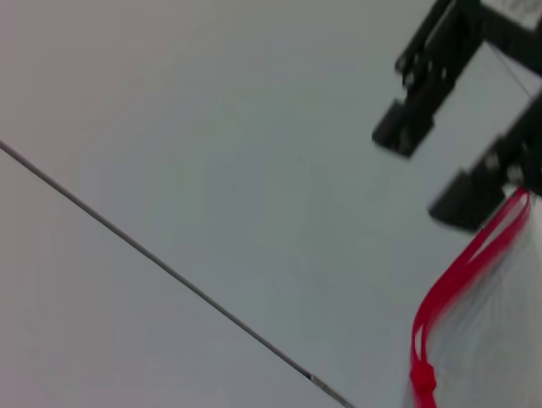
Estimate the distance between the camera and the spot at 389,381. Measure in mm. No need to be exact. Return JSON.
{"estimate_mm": 440}
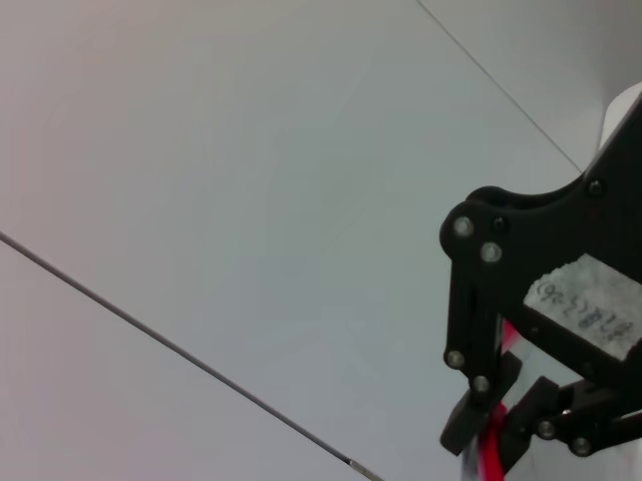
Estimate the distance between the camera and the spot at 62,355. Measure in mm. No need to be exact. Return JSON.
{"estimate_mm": 320}
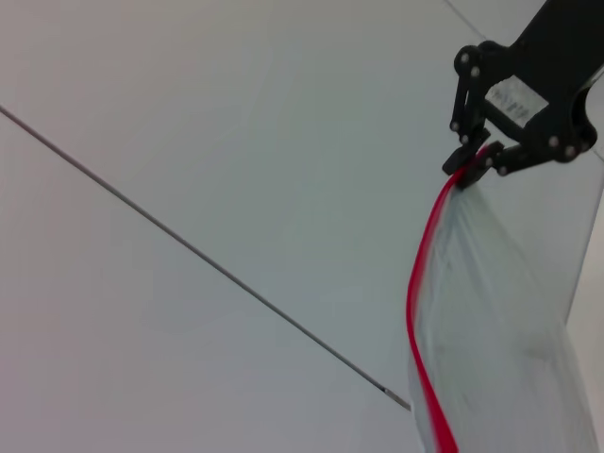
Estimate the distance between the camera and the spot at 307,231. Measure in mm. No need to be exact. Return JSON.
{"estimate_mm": 460}
